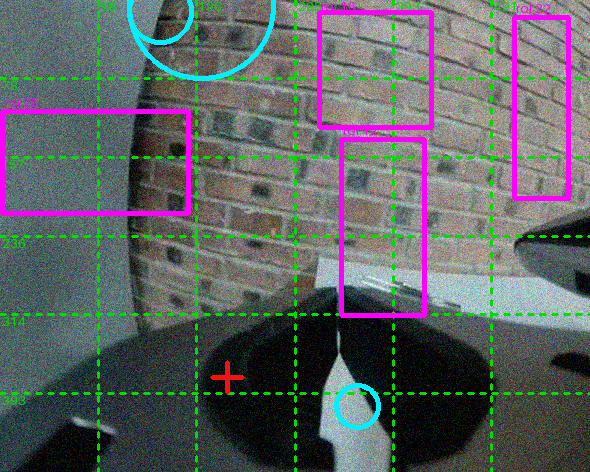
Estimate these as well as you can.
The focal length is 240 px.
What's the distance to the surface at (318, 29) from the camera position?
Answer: 13 inches
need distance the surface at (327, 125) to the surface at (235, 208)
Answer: 10 inches
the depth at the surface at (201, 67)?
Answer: 15 inches
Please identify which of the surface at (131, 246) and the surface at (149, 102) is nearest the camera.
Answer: the surface at (149, 102)
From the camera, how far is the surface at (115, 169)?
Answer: 15 inches
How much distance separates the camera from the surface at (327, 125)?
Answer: 16 inches
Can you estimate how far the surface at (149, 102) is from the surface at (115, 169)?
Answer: 7 inches
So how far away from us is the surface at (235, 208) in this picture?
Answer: 19 inches
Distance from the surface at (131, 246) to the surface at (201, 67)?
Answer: 17 inches
